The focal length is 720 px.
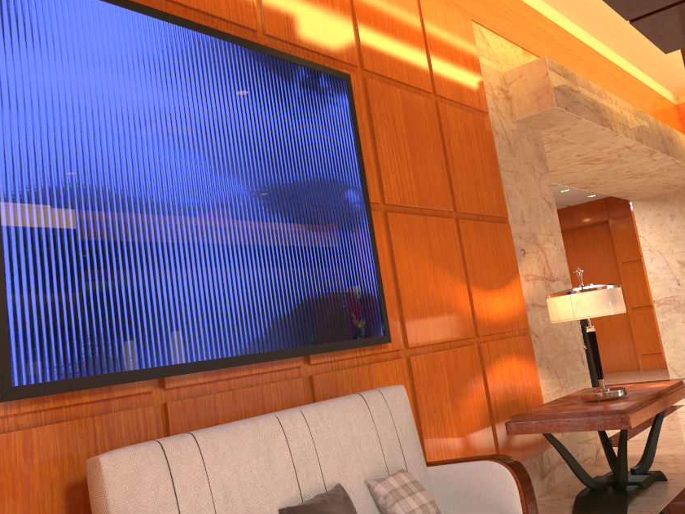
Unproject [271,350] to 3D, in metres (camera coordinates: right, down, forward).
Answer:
(-0.29, 0.39, 3.03)

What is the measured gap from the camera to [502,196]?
5208mm

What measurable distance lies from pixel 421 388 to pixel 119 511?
2.08 m

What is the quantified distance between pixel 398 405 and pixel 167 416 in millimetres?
1080

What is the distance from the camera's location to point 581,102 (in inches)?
239

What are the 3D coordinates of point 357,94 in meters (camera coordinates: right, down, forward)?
(0.09, -0.91, 4.00)

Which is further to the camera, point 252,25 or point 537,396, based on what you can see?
point 537,396

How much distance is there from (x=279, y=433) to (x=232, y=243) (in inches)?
31.1

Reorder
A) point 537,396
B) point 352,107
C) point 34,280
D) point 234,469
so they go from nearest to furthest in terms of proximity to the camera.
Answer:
point 34,280, point 234,469, point 352,107, point 537,396

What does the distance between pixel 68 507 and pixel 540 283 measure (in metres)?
4.05

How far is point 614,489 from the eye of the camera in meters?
4.29

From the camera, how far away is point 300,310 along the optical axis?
3.22 metres

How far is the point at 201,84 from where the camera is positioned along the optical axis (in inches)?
118

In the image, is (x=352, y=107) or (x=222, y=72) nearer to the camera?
(x=222, y=72)

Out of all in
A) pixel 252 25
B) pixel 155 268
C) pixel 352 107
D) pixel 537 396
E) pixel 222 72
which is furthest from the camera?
pixel 537 396

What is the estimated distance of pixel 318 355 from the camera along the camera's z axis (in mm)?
3325

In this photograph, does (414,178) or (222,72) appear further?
(414,178)

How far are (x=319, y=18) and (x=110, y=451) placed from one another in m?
2.56

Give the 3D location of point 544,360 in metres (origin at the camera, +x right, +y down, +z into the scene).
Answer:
(1.48, 0.76, 5.30)

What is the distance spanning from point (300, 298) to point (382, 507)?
0.94 metres

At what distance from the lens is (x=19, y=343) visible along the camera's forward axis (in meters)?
2.22

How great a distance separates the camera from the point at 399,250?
4014mm

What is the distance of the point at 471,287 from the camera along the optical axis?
15.0 feet
